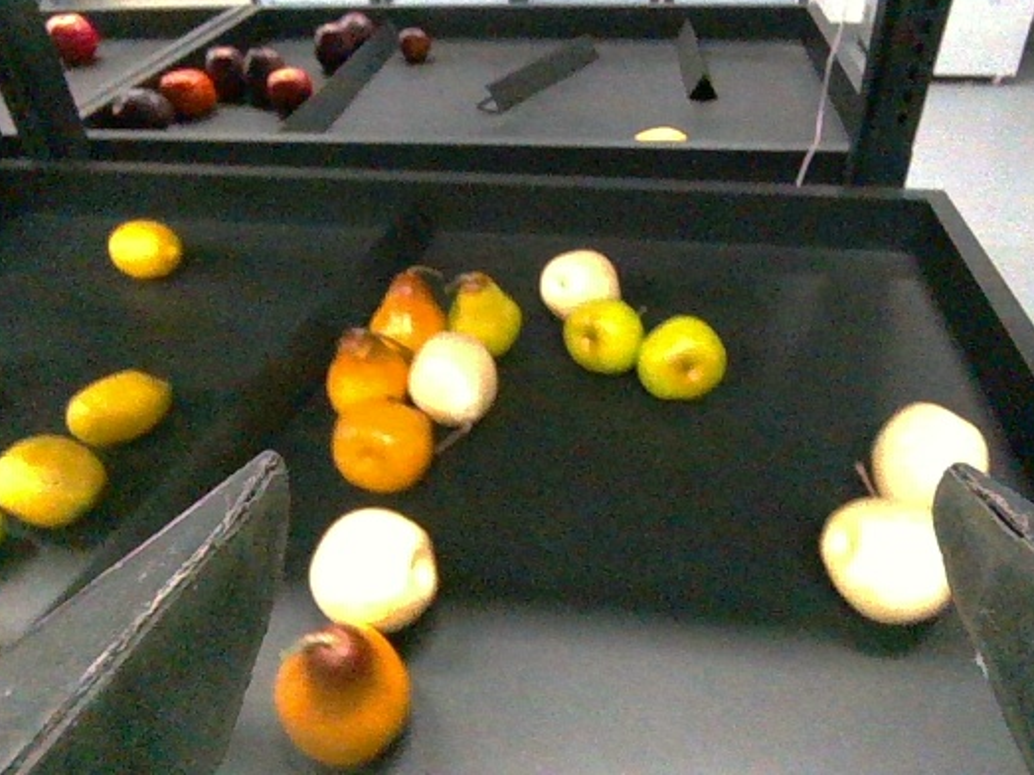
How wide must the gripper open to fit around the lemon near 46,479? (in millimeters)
About 80mm, judging by the image.
